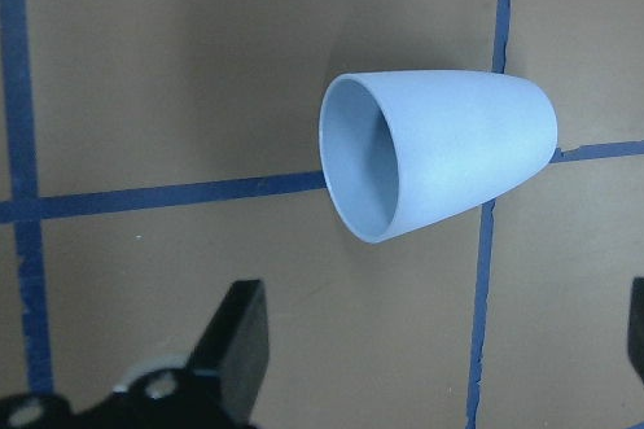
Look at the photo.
What length does the cup have? -> 12.1 centimetres
Determine the physical width of the cup. -> 6.8 centimetres
Give the depth of the cup relative to the camera. -> 25.0 centimetres
